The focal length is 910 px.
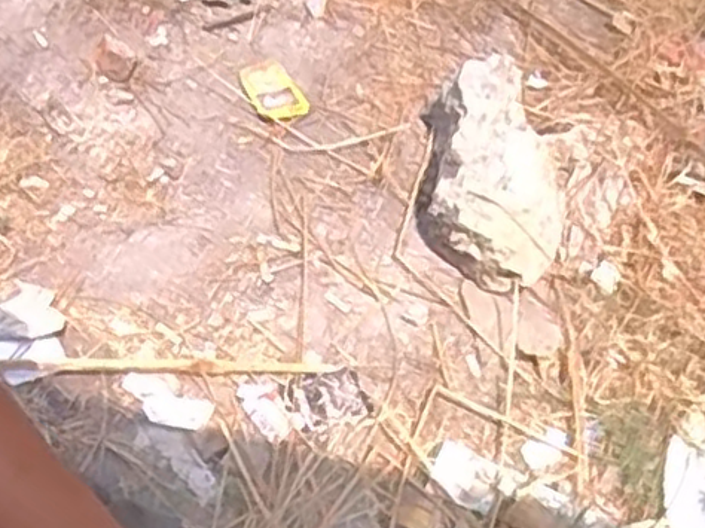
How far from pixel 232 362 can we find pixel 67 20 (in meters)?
0.555

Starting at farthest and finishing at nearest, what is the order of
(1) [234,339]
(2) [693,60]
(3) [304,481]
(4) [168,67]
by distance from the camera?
(2) [693,60] → (4) [168,67] → (1) [234,339] → (3) [304,481]

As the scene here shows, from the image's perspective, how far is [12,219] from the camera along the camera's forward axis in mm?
1022

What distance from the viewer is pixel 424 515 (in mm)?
906

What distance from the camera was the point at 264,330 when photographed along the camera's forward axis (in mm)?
1019

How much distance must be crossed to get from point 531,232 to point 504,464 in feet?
0.923

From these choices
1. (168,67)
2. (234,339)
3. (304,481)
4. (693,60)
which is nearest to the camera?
(304,481)

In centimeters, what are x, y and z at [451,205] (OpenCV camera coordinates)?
(11.6, -6.8, 107.2)

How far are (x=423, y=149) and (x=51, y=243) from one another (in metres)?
0.492

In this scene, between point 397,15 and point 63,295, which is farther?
point 397,15

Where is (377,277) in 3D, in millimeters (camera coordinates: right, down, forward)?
(29, 16, 1093)

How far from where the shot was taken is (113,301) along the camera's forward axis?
3.263 feet

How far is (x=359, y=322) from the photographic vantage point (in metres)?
1.052

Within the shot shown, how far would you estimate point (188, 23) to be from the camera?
4.107 feet

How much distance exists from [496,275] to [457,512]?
29.5 cm

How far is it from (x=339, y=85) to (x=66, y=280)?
466mm

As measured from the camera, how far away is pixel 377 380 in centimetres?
100.7

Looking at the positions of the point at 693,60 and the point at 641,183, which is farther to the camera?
the point at 693,60

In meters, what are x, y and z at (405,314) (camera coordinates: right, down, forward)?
(0.062, 0.060, 1.066)

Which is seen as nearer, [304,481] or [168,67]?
[304,481]

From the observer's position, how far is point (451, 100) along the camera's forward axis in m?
1.139

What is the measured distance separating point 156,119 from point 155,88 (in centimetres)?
4.7

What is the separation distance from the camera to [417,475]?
93.4 centimetres
